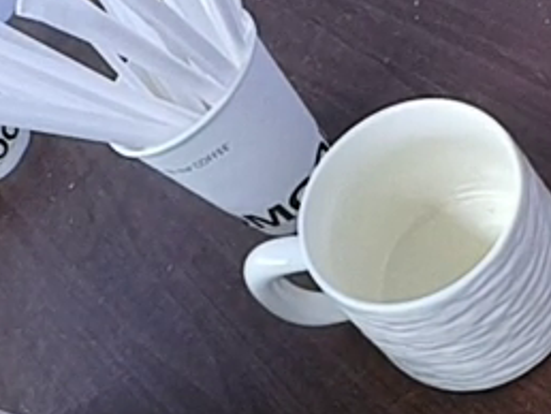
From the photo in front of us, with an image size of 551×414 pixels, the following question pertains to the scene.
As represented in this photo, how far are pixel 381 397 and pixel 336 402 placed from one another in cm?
2.3

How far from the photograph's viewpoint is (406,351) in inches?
10.70

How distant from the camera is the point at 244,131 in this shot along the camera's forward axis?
1.072ft

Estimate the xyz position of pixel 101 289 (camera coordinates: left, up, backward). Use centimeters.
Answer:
(11.5, -5.2, -46.7)

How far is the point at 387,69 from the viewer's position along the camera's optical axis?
0.423 m

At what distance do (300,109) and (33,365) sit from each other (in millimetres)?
262

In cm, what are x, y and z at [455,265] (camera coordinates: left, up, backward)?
(-8.2, -2.6, -32.3)

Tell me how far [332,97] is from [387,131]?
149 millimetres

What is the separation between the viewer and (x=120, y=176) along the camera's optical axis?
515 millimetres

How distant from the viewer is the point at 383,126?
0.289 meters

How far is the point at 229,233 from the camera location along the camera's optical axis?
1.398 ft

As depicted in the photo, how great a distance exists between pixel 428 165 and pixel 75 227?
303mm

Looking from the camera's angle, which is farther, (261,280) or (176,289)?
(176,289)

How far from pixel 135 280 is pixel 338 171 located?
20.4 centimetres

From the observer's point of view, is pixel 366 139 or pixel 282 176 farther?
pixel 282 176

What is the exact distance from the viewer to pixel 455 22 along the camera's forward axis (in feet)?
1.350

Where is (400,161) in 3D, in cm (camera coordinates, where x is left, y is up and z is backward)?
(-5.2, 1.9, -29.9)

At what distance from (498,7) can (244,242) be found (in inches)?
7.92

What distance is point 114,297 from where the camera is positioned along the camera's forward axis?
1.493 feet

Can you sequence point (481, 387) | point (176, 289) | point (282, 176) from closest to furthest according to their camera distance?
1. point (481, 387)
2. point (282, 176)
3. point (176, 289)

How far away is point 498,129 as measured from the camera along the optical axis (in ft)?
0.827

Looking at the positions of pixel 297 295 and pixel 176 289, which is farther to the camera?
pixel 176 289

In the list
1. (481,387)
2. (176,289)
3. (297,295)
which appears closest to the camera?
(481,387)
